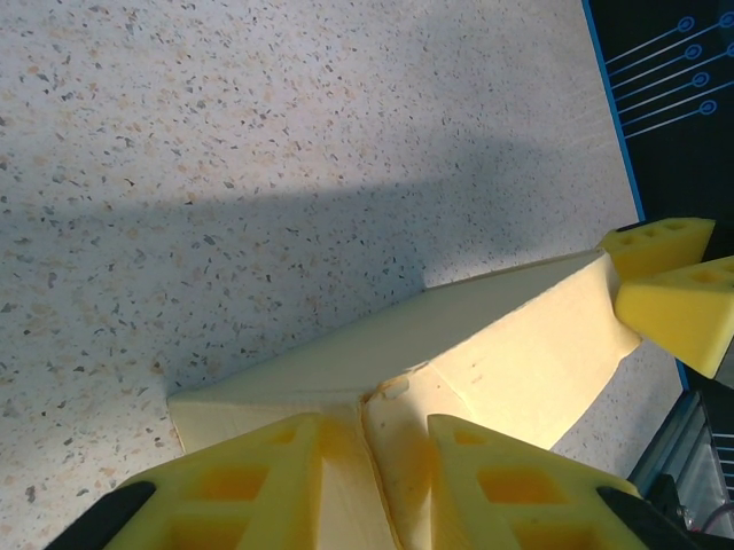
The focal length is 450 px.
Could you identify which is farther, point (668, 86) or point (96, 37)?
point (668, 86)

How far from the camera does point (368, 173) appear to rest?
0.246 m

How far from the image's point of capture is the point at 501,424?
11.4 centimetres

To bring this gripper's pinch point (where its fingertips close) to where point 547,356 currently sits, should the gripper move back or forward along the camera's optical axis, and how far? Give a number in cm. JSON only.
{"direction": "forward", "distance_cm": 4.3}

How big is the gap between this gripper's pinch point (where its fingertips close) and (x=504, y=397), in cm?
4.2

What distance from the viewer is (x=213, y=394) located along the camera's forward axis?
139 millimetres

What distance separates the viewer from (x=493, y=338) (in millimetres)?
119

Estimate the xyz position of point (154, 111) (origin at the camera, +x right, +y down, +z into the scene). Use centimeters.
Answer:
(-8.2, -6.3, 17.1)

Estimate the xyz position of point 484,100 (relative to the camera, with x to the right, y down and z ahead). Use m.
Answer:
(0.093, -0.138, 0.352)

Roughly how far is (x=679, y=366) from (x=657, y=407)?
0.133 meters

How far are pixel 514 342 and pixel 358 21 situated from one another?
0.736ft

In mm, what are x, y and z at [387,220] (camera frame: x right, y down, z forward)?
(11, -30, 249)

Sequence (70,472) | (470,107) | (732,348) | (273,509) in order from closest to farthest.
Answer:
(273,509) < (70,472) < (732,348) < (470,107)

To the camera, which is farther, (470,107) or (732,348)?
(470,107)

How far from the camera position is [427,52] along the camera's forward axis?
0.308 m

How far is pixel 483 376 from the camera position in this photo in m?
0.113

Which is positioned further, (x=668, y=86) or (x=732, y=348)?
(x=668, y=86)

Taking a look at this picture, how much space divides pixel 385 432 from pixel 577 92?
0.536m

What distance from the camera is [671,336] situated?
164 millimetres

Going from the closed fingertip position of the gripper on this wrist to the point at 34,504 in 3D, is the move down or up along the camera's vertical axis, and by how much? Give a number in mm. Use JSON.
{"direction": "down", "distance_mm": 31}

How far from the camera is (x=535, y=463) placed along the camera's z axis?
69 millimetres

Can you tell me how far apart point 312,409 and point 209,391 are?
69mm

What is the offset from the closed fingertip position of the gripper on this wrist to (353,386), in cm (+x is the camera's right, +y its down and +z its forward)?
(-0.4, -1.1, 0.1)

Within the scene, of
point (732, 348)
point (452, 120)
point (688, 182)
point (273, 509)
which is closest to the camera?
point (273, 509)

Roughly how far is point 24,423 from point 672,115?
2.392 feet

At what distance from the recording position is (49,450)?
13.0 centimetres

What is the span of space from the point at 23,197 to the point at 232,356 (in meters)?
0.086
